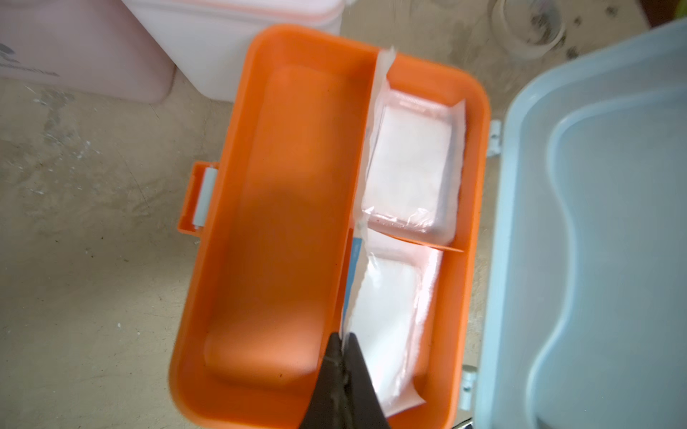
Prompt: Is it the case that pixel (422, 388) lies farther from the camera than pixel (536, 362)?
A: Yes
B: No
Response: A

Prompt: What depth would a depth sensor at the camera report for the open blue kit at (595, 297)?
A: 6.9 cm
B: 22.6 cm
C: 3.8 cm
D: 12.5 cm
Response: D

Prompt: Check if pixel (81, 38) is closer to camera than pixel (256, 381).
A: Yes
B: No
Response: B

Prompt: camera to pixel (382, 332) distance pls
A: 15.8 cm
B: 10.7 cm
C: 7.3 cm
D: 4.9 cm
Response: A

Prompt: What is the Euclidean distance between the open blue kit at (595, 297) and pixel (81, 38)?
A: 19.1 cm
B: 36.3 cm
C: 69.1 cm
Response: B

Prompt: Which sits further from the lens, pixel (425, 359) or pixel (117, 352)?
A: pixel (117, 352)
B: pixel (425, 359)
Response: A

